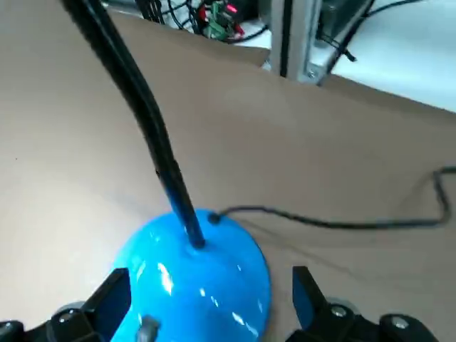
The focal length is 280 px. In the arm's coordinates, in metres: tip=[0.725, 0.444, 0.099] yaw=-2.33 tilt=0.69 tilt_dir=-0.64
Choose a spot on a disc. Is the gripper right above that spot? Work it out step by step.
Disc: at (196, 276)
Where the gripper would land: (227, 291)
Error right in the picture: about -0.024 m
Error up in the picture: about 0.010 m
Picture right, in the arm's axes = (cos(yaw), sin(yaw)) = (cos(-2.33), sin(-2.33)) = (-0.688, -0.725)
Picture up, in the arm's axes = (-sin(yaw), cos(yaw)) = (0.725, -0.688)
Move = error right * picture right + error up * picture up = -0.024 * (-0.688, -0.725) + 0.010 * (0.725, -0.688) = (0.024, 0.011) m
Target = tip + move = (0.725, 0.444) + (0.024, 0.011) = (0.749, 0.455) m
Length of the move = sqrt(0.024^2 + 0.011^2) = 0.026 m
Lined up (within 0.02 m)? 0.026 >= 0.02, so no
